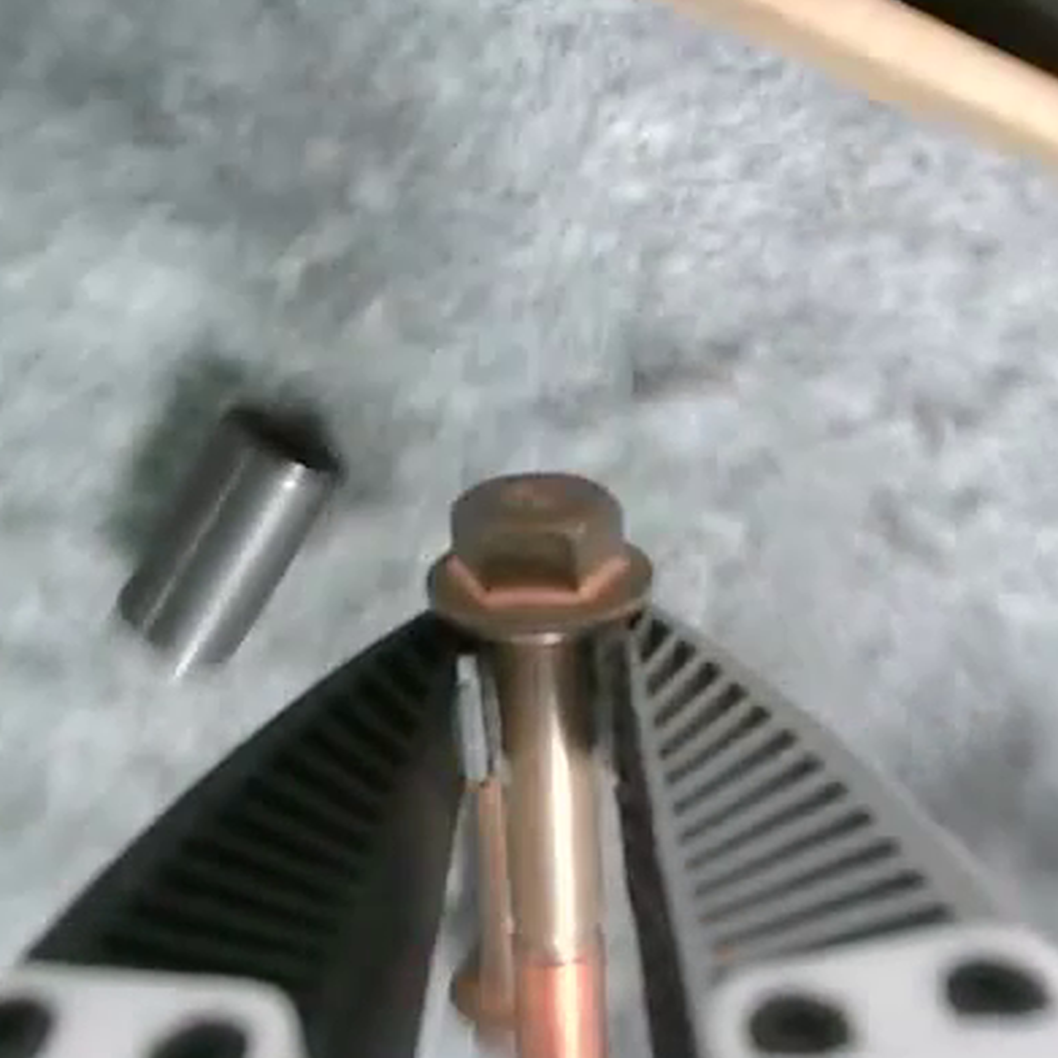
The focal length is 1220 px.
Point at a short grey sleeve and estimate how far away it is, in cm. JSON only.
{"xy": [231, 537], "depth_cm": 15.7}
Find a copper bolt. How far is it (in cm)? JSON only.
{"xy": [539, 610], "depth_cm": 11.8}
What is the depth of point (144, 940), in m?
0.08
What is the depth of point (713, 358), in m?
0.17
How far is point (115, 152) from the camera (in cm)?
15.3
